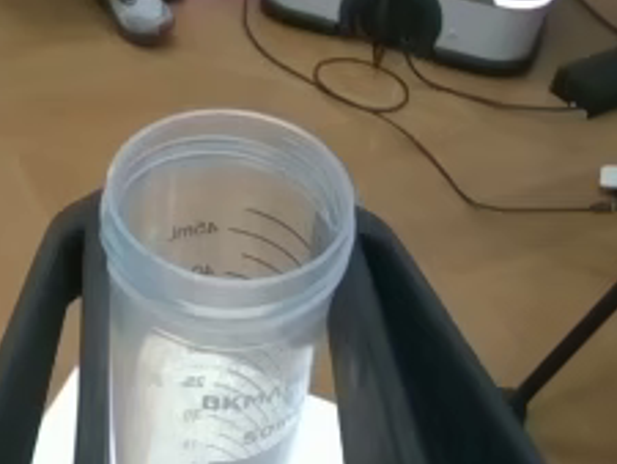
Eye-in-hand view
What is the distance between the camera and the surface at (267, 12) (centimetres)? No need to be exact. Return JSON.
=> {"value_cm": 195}
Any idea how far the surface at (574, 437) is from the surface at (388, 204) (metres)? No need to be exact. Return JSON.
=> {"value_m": 0.49}
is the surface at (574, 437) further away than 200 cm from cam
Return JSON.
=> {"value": false}
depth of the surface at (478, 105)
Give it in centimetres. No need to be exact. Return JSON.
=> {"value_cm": 182}
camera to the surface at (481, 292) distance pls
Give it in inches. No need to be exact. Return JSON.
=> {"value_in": 57}
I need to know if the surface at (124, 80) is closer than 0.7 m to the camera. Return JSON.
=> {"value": false}
